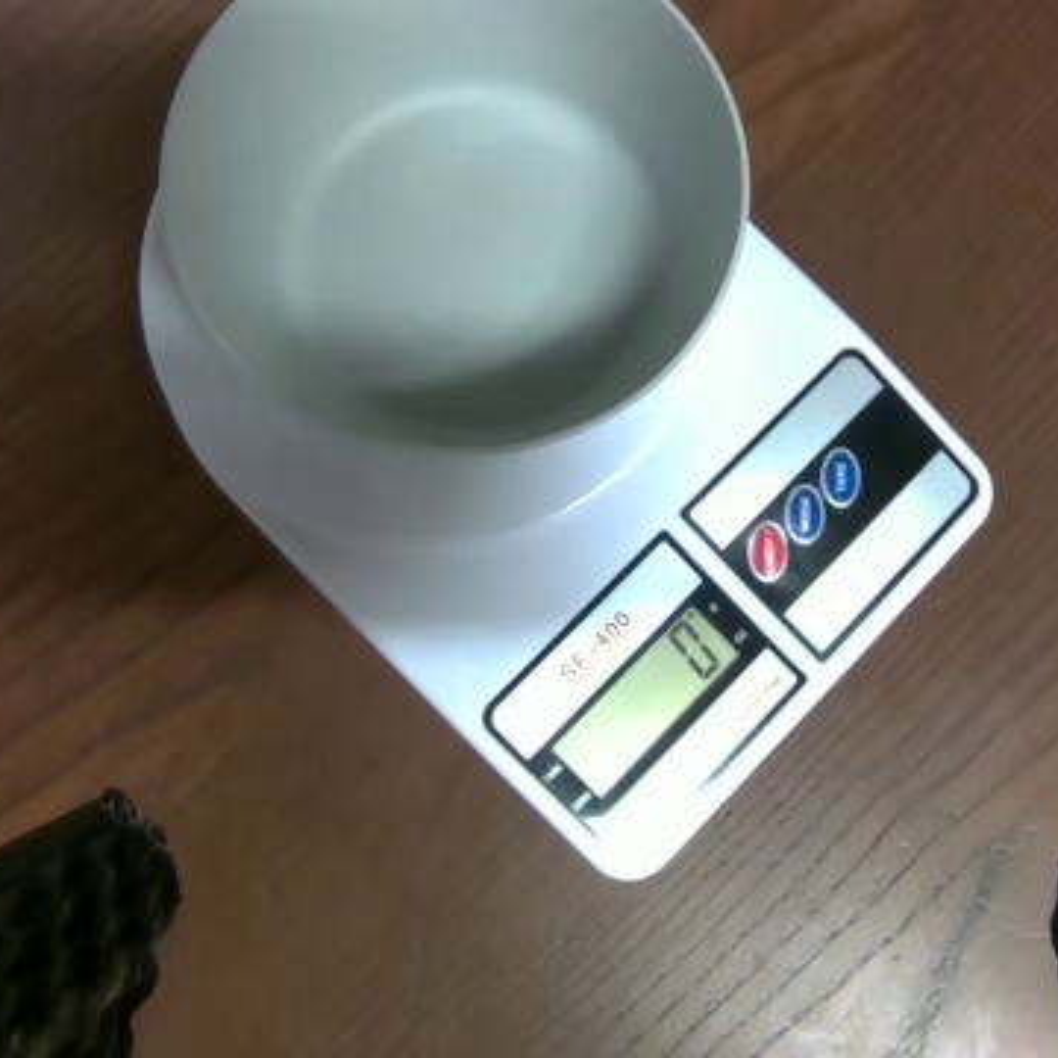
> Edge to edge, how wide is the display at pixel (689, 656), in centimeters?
1.8 cm
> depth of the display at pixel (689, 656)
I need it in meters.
0.249 m
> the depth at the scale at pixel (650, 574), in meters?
0.249 m
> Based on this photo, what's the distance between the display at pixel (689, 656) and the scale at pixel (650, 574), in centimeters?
2.4 cm
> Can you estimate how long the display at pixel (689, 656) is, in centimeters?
5.0 cm
